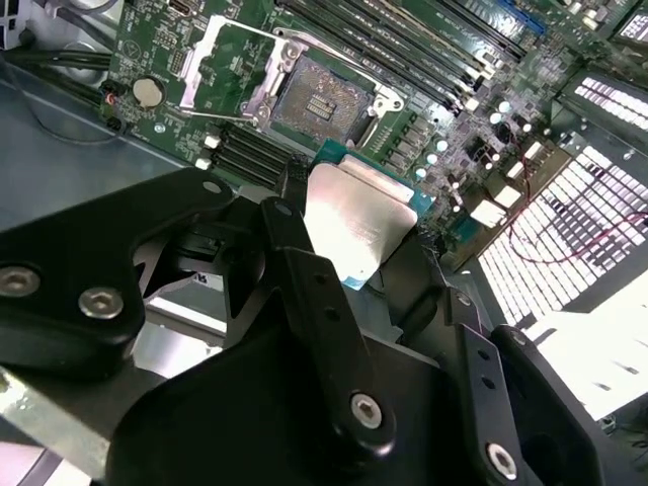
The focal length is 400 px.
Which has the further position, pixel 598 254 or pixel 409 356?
pixel 598 254

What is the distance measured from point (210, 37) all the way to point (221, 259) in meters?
0.17

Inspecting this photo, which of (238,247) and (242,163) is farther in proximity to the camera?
(242,163)

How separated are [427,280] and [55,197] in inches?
8.56

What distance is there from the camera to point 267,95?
281mm

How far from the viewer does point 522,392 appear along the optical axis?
0.10 meters

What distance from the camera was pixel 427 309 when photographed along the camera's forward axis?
122mm

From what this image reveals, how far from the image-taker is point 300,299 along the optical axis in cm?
7.7

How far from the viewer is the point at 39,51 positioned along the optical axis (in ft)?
0.91

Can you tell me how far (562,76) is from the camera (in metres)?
0.28

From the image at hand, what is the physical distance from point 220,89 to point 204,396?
0.879ft

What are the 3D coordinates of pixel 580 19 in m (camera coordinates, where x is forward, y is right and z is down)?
(0.199, 0.129, -0.111)

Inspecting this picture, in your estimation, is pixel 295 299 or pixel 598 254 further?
pixel 598 254

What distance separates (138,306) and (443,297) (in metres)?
0.09

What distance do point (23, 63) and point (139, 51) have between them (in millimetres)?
90

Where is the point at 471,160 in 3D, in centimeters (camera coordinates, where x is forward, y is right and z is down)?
(31.3, 11.6, -6.3)

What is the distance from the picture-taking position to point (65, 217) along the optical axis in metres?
0.07

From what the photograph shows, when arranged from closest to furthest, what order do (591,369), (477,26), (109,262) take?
(109,262), (477,26), (591,369)

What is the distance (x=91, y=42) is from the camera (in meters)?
0.28

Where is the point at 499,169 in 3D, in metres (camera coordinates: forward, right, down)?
(0.314, 0.139, -0.056)

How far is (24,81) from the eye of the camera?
289mm

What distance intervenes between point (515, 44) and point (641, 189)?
0.397 feet

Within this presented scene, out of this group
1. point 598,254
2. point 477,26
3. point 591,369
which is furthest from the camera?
point 591,369
